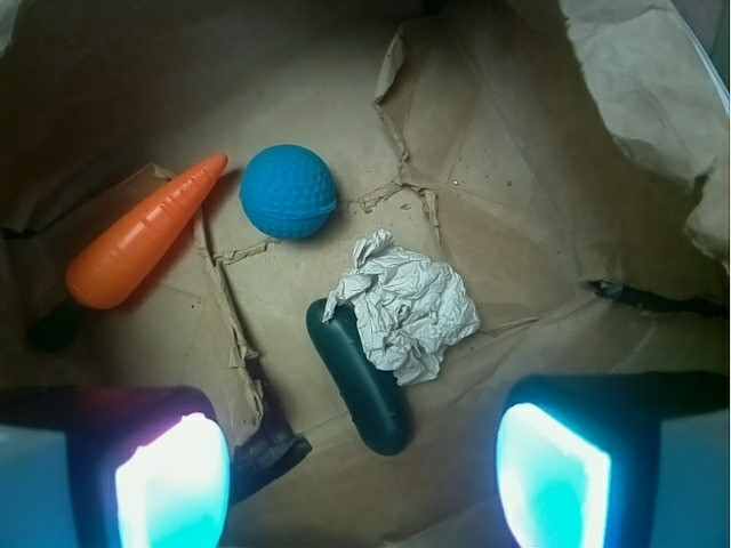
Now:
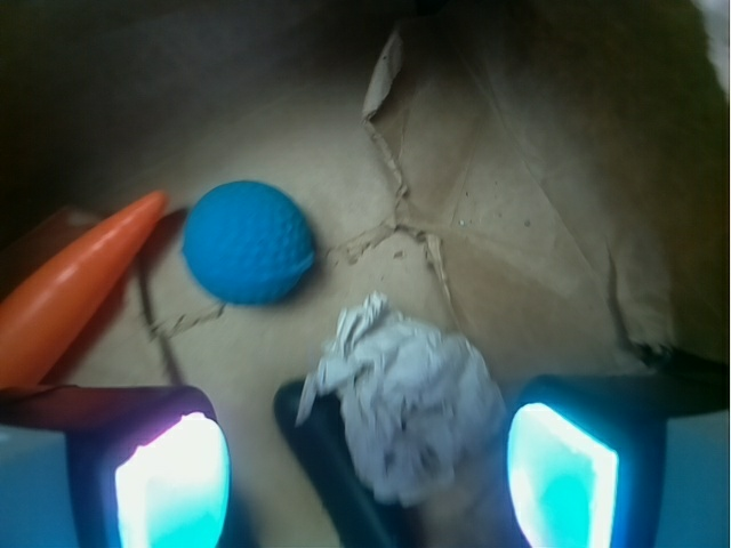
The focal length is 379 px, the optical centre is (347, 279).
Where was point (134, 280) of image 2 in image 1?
[200, 222]
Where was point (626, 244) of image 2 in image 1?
[586, 199]
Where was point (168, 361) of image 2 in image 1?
[225, 283]
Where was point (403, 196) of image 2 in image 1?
[405, 161]
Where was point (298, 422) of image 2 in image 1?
[323, 322]
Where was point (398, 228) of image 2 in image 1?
[404, 186]
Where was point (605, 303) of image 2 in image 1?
[570, 247]
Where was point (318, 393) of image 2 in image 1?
[338, 301]
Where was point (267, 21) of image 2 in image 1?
[305, 20]
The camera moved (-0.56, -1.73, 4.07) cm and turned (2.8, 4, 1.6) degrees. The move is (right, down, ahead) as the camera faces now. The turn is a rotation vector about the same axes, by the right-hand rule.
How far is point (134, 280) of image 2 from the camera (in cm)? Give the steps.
Match in image 1: (200, 222)
Lens distortion: small
With the camera's turn undone = (200, 222) rotated by (-2.8, -4, -1.6) degrees = (168, 244)
Disparity in y = 244 - 280 = -36 px
Pixels from centre = 244 - 279 = -35 px
Depth = (focal length * move down - pixels from centre * move ahead) / disparity = (379 * (-1.73) - (-35) * 4.07) / (-36) = (-655.67 - (-142.45)) / (-36) = -513.22 / (-36) = 14.3 cm
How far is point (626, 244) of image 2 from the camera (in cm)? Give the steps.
Match in image 1: (586, 199)
Lens distortion: too large to triangulate
Estimated depth: about 12.3 cm
